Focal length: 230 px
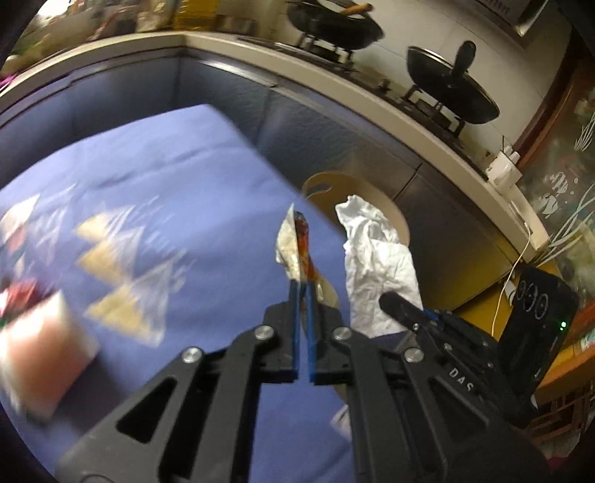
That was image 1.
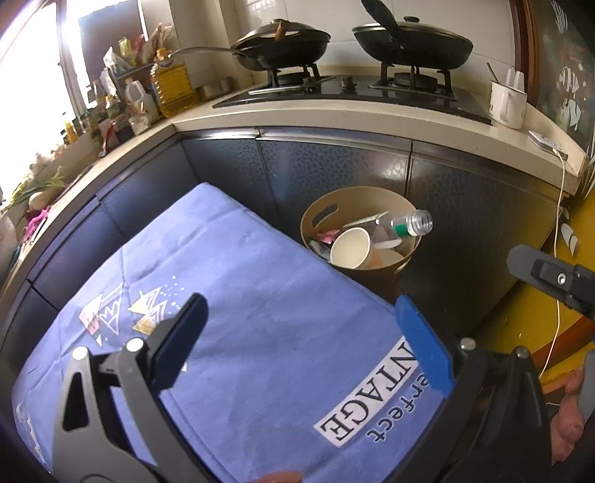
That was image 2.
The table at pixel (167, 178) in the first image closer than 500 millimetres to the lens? Yep
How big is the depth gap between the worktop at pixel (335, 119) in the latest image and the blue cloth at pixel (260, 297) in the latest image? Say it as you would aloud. One hundred thirty-nine millimetres
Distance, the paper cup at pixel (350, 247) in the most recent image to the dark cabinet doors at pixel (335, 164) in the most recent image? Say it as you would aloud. Two hundred twenty-seven millimetres
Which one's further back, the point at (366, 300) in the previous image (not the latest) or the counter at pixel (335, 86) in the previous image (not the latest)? The counter at pixel (335, 86) in the previous image (not the latest)
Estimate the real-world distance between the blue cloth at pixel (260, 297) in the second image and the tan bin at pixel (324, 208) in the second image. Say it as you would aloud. Two hundred sixty-six millimetres
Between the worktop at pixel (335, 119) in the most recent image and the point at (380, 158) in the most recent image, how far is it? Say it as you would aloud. One hundred twenty-one millimetres
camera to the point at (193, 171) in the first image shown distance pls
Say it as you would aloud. Two hundred forty-six millimetres
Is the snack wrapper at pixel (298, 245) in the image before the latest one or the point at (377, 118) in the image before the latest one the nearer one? The snack wrapper at pixel (298, 245) in the image before the latest one
